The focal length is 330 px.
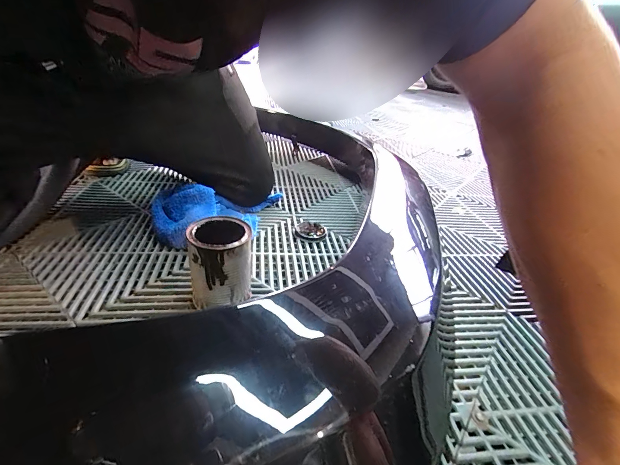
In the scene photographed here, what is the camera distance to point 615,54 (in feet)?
0.556

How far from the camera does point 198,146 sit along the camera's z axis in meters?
0.536

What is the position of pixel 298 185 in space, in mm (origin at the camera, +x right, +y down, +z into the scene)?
(-28, -116, 816)

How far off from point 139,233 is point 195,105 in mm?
234

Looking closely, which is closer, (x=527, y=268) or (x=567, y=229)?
(x=567, y=229)

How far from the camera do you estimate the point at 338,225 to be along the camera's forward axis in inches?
24.96

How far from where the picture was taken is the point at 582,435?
0.183 meters

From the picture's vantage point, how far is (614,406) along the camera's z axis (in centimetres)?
16.8

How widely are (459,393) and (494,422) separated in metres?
0.038

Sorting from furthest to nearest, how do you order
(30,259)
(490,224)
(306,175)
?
(306,175), (490,224), (30,259)

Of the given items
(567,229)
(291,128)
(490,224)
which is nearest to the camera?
(567,229)

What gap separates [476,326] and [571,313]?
298mm

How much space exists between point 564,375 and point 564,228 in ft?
0.281

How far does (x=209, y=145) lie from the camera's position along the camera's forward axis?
54.1 cm

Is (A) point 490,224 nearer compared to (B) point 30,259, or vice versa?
(B) point 30,259

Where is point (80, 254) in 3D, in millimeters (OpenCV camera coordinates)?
(-345, 33, 499)

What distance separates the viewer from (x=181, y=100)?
1.660 ft

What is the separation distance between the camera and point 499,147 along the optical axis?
204mm

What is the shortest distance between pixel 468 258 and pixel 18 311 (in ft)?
2.187

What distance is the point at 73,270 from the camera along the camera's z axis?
1.530 feet

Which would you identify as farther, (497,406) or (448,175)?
(448,175)

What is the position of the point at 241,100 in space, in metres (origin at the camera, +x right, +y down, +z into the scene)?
(-0.119, -0.228, 0.573)

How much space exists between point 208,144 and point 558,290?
1.639 ft
